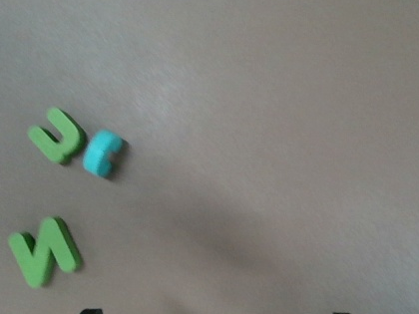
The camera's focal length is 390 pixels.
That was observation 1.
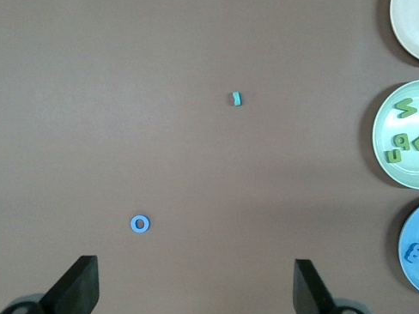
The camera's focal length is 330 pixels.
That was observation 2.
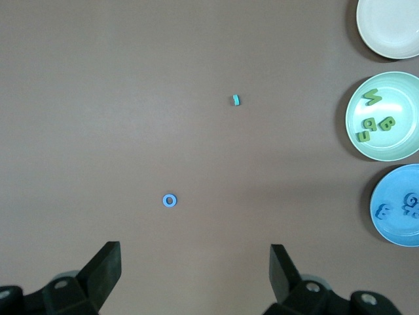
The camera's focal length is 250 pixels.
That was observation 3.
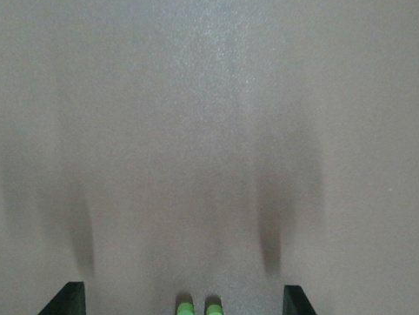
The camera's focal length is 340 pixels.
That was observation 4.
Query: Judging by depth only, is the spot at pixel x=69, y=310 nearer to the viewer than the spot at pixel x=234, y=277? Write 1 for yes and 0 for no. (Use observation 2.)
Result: 1
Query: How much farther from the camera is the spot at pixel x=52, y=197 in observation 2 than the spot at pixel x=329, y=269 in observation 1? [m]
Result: 0.408 m.
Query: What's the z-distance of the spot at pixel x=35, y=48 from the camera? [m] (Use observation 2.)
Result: 0.596 m.
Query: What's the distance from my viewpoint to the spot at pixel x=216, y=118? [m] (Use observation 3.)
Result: 0.600 m.
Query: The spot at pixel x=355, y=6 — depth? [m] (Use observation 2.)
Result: 0.586 m.
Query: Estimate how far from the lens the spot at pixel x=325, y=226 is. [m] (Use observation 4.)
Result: 0.166 m.
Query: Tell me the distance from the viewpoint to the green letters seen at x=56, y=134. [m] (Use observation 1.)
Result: 0.226 m.
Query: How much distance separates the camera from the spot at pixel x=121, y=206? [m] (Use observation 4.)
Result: 0.163 m.
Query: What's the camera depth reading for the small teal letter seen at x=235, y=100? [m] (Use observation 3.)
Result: 0.575 m.
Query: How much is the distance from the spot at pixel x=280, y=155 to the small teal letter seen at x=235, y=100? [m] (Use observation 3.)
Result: 0.167 m.
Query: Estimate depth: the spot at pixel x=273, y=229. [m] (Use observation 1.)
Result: 0.213 m.
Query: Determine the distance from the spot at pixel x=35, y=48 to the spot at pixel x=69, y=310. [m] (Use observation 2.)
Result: 0.593 m.
